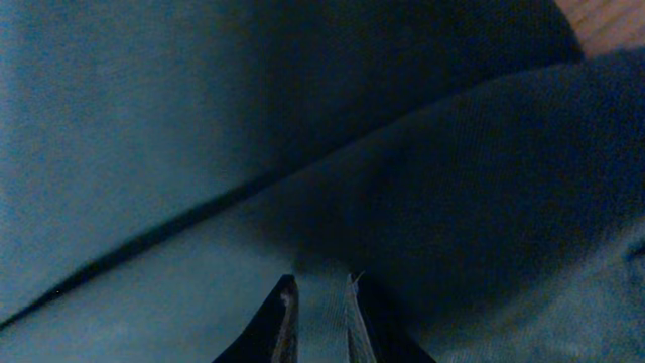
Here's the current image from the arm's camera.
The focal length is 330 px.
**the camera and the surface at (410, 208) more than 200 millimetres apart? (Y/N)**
N

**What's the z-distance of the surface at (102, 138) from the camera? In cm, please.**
11.0 centimetres

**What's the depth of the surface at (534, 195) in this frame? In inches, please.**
3.5 inches

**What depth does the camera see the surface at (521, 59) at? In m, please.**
0.081 metres

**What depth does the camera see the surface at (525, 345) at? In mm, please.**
103 millimetres

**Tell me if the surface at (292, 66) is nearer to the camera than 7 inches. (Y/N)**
Y

